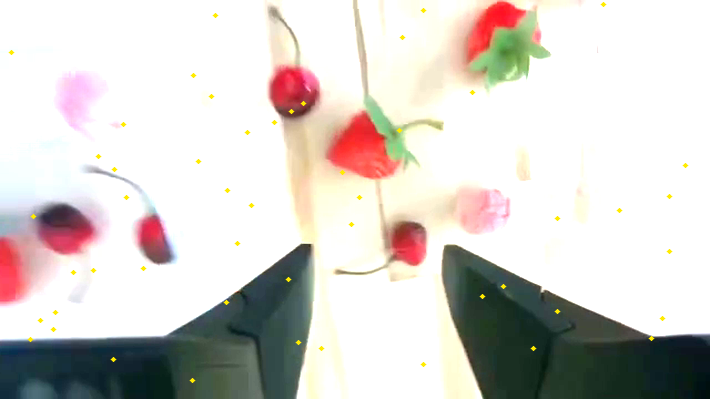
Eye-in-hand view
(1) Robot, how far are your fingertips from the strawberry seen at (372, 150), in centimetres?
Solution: 6.2 cm.
